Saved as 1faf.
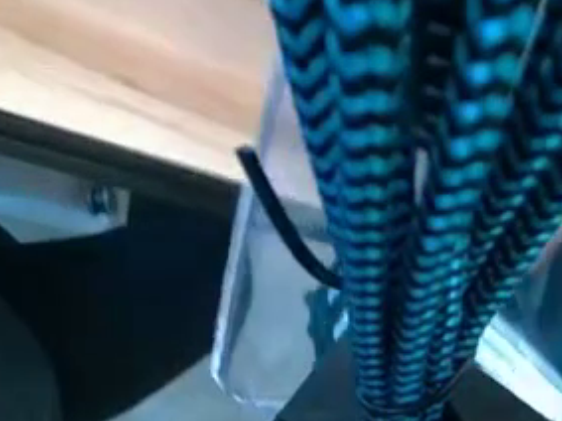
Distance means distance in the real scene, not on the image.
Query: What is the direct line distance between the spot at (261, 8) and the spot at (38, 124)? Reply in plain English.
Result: Estimated: 106 mm.
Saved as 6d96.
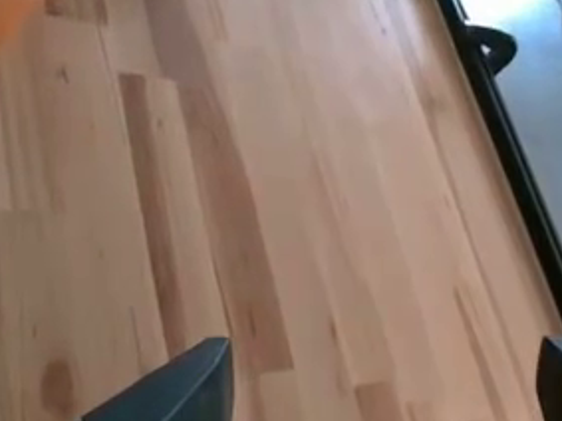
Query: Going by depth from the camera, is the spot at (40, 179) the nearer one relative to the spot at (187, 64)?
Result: Yep
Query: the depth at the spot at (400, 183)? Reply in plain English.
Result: Close to 582 mm.
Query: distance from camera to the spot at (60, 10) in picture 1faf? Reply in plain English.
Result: It's roughly 254 mm from the lens.
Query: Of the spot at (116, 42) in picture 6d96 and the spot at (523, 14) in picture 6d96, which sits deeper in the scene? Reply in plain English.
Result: The spot at (523, 14) in picture 6d96 is the farther one.
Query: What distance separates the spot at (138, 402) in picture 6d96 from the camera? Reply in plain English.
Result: About 80 mm.
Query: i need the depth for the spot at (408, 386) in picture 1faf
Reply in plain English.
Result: Estimated at 71 mm.
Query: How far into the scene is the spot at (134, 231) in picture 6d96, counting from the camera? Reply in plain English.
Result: The camera is 425 mm from the spot at (134, 231) in picture 6d96.
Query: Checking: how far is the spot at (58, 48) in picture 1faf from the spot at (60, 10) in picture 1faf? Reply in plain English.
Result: About 16 mm.
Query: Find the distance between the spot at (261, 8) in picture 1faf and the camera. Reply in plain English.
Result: 258 mm or so.
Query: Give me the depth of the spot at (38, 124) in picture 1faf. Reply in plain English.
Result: The depth is 282 mm.
